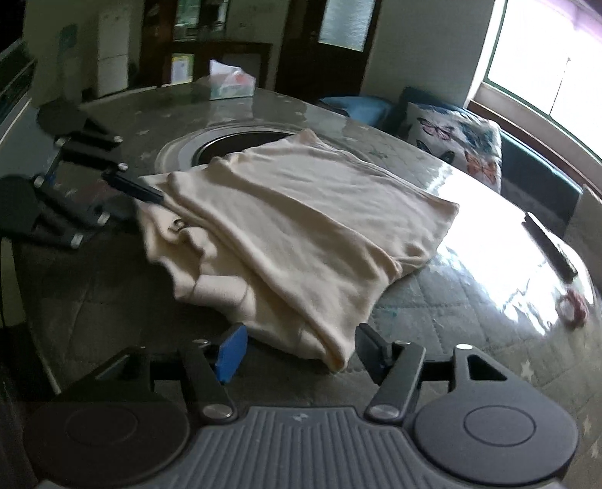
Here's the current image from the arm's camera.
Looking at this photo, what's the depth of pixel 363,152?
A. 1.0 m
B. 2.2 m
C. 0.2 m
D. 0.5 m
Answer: D
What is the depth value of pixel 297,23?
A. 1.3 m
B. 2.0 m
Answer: B
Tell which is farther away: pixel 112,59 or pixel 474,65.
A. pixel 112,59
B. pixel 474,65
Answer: A
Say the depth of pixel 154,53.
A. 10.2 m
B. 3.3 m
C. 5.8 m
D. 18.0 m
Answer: B
